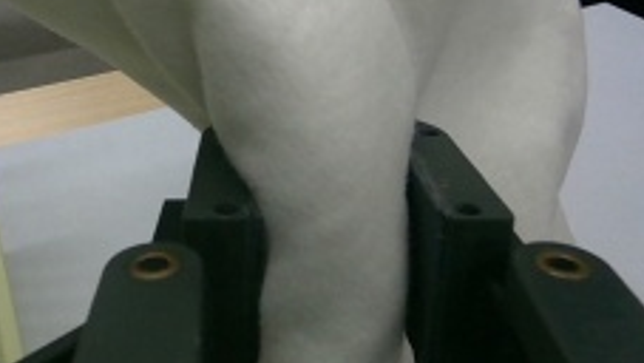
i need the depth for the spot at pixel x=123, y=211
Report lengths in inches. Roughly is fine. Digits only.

13

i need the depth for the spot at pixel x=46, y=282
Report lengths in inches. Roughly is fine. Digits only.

12

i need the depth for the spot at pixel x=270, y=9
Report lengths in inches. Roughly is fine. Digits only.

3

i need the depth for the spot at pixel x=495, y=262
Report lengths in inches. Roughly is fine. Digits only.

3

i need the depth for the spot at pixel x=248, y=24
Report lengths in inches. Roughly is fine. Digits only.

3

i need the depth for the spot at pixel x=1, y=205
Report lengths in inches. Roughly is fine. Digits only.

13

